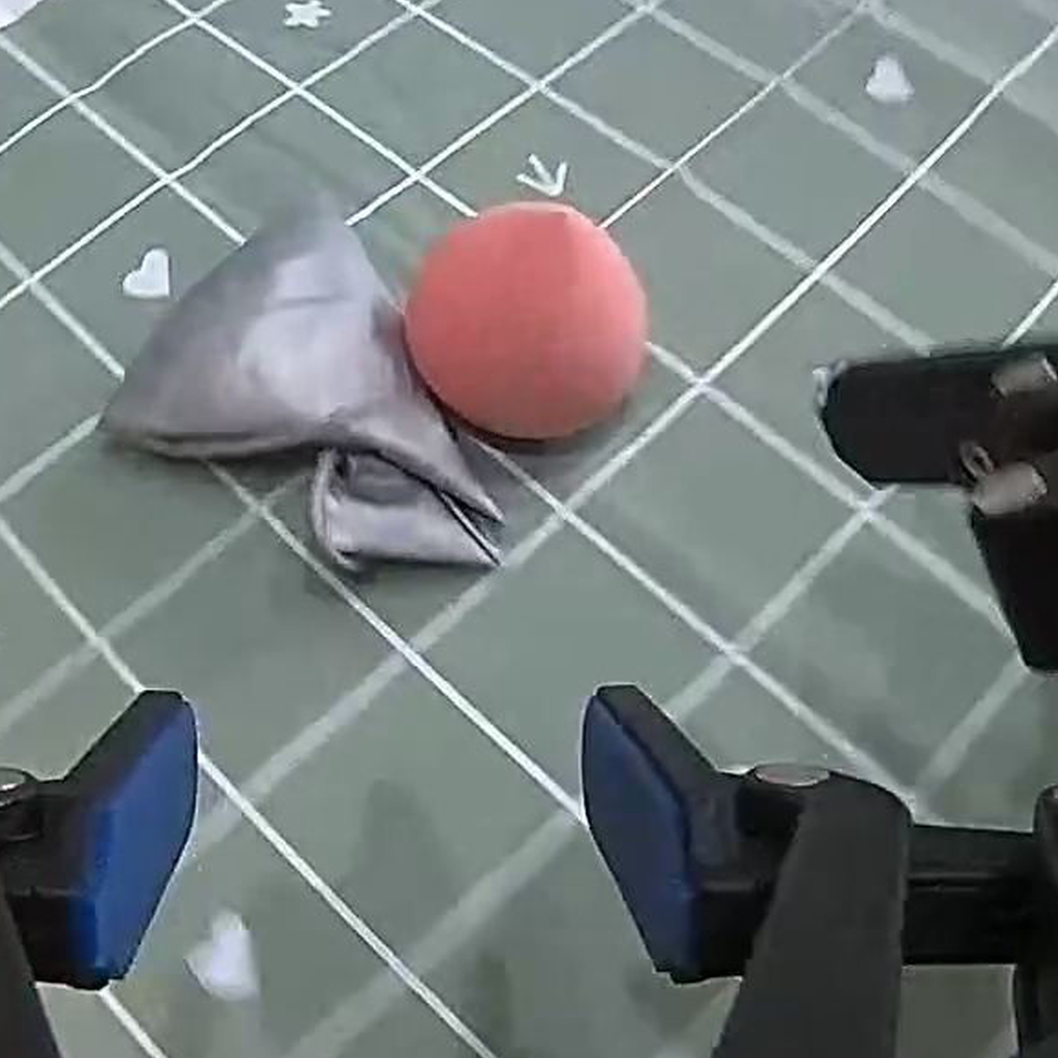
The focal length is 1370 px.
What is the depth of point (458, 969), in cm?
23.6
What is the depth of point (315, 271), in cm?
29.8
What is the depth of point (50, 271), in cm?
34.1
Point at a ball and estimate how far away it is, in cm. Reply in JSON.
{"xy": [526, 308], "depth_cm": 27.6}
